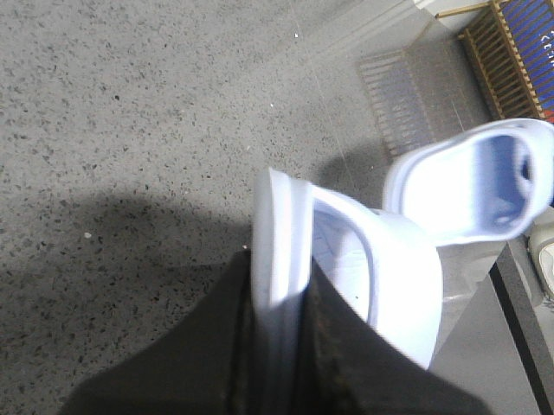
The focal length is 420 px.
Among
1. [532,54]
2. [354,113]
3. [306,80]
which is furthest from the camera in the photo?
[532,54]

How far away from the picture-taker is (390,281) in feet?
0.521

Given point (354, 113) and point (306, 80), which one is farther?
point (354, 113)

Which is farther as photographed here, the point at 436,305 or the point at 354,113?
the point at 354,113

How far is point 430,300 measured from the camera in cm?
18.5

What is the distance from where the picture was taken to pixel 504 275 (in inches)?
36.92

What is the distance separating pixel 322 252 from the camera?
0.595ft

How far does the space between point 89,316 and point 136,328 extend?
0.024 m

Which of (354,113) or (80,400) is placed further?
(354,113)

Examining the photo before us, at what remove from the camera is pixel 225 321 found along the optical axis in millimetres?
81

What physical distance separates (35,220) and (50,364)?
0.060 m

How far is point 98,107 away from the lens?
23.0 cm

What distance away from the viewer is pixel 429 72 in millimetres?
949

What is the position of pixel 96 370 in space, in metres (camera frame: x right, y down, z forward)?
(-0.078, 0.079, 0.185)

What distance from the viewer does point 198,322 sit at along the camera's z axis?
0.265 ft

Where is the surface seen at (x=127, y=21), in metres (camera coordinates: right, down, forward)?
(-0.095, -0.105, 0.270)

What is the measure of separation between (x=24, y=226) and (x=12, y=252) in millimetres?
12

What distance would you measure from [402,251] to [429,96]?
2.554 feet

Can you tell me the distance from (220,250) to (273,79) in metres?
0.192

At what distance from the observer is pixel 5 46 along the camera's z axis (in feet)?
0.660

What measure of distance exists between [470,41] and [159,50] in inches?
54.05

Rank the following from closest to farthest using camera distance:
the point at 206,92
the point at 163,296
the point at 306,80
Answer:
the point at 163,296 → the point at 206,92 → the point at 306,80

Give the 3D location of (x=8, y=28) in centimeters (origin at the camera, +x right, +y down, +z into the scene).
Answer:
(-13.0, -7.7, 20.5)
